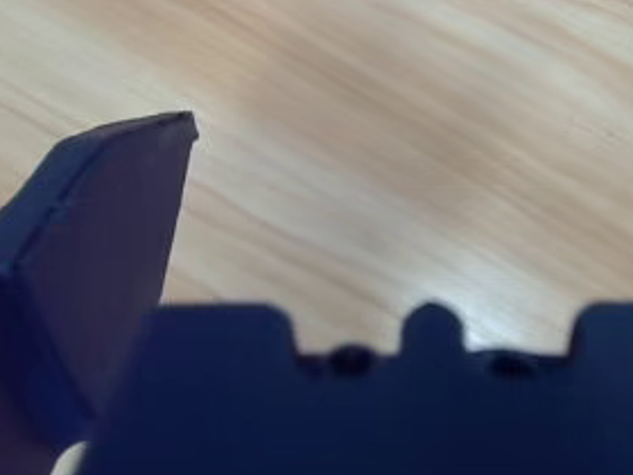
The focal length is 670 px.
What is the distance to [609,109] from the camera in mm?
305

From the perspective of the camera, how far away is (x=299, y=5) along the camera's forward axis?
0.319 m

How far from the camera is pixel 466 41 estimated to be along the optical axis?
1.023 feet

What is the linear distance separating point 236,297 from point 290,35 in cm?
12.5

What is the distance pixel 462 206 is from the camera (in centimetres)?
31.0

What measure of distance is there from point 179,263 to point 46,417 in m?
0.232

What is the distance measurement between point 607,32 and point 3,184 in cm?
29.1

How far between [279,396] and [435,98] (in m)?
0.277

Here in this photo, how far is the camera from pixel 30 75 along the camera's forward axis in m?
0.328

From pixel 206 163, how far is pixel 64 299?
0.240m

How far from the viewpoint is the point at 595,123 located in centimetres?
30.6

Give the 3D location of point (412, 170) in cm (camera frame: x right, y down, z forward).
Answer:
(4.5, -3.1, 31.3)

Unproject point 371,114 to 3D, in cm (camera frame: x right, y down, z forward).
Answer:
(2.6, -5.8, 31.5)

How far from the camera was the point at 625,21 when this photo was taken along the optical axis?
0.305 meters

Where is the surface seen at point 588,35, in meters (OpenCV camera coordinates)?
(0.133, -0.099, 0.307)

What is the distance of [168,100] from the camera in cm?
32.3

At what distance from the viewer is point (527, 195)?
308 mm

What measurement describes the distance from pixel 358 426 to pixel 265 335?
1.2 cm
